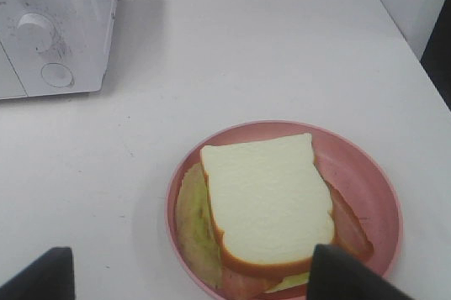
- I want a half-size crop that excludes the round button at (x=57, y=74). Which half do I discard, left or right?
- left
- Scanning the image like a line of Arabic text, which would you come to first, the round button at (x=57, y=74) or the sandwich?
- the sandwich
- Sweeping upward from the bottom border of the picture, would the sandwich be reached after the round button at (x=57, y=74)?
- no
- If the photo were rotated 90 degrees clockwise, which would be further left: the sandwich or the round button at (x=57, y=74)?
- the sandwich
